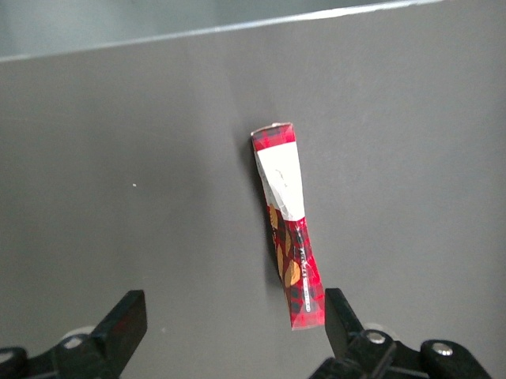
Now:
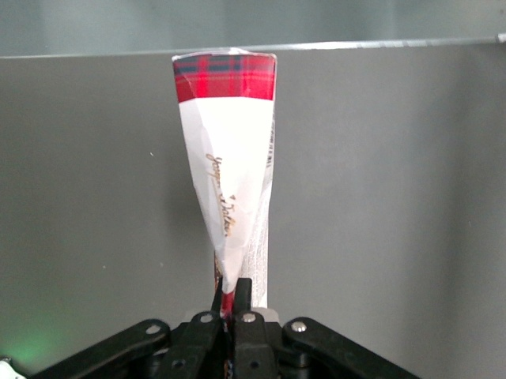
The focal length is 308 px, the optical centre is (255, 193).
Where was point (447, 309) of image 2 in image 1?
out of view
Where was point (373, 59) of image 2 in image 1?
[437, 21]
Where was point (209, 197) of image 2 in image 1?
moved
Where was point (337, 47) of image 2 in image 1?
[384, 10]
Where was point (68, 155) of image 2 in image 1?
[24, 197]
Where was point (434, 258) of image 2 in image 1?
out of view
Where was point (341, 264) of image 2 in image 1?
[407, 311]
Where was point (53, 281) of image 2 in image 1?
hidden
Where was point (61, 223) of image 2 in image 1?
[25, 287]
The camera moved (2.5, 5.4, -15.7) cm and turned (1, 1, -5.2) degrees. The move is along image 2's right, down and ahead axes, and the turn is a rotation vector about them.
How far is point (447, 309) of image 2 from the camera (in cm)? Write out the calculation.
Match in image 1: out of view, so can't triangulate
Depth: about 58.7 cm
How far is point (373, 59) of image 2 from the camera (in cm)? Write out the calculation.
Match in image 1: (437, 21)
Lens distortion: small
Without the rotation = (437, 21) rotated by (-1, -1, 5.2) degrees = (442, 46)
Parallax in x = 442 - 373 = 69 px
Pixels from centre = 442 - 255 = 187 px
Depth = (focal length * move right - pixels from centre * move ahead) / parallax = (308 * 2.5 - 187 * (-15.7)) / 69 = (770 - (-2935.9)) / 69 = 3705.9 / 69 = 53.7 cm
